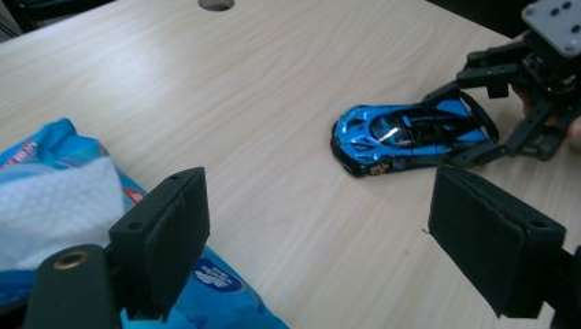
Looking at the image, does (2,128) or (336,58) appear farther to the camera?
(336,58)

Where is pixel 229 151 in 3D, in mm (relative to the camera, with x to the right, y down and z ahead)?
(-56, -12, 271)

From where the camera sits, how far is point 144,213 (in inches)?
2.84

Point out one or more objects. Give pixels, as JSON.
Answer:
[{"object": "white wipe", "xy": [55, 206]}]

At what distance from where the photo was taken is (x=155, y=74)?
0.314 meters

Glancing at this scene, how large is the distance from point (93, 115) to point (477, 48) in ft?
1.563

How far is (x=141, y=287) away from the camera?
66 mm

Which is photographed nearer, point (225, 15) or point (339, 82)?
point (339, 82)

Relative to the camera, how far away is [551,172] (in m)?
0.296

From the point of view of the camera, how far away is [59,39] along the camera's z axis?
32.9 centimetres

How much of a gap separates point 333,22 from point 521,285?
0.406 m

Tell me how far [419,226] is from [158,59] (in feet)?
1.037

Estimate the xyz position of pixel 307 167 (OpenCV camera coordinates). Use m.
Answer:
(0.015, 0.003, 0.269)

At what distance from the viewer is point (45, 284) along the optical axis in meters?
0.056

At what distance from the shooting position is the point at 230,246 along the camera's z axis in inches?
8.80

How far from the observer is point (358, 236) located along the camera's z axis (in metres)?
0.238

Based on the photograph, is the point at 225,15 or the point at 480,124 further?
the point at 225,15

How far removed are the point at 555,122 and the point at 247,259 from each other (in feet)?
0.888
